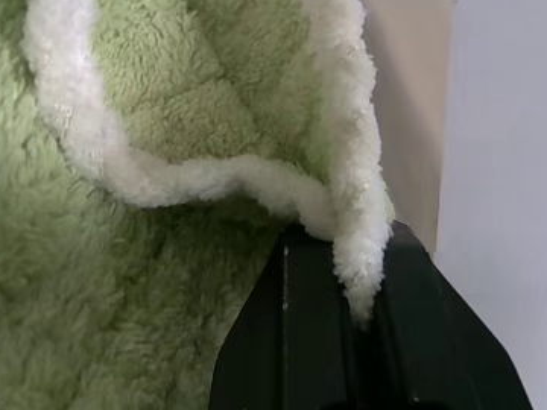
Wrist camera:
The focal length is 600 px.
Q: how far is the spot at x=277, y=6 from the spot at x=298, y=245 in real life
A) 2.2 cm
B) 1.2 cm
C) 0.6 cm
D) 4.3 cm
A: D) 4.3 cm
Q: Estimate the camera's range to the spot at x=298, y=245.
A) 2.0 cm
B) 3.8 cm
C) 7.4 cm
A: C) 7.4 cm
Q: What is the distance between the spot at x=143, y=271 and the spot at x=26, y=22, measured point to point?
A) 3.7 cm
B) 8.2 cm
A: A) 3.7 cm
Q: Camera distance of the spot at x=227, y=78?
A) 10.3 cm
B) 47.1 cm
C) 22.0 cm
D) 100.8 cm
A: A) 10.3 cm
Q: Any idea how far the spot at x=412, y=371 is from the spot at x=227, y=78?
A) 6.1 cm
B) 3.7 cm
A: A) 6.1 cm
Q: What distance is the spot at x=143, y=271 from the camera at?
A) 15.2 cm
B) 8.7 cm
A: B) 8.7 cm
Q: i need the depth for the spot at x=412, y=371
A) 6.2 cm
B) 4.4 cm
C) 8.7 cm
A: A) 6.2 cm
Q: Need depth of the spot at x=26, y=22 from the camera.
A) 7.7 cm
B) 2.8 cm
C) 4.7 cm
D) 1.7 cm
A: A) 7.7 cm
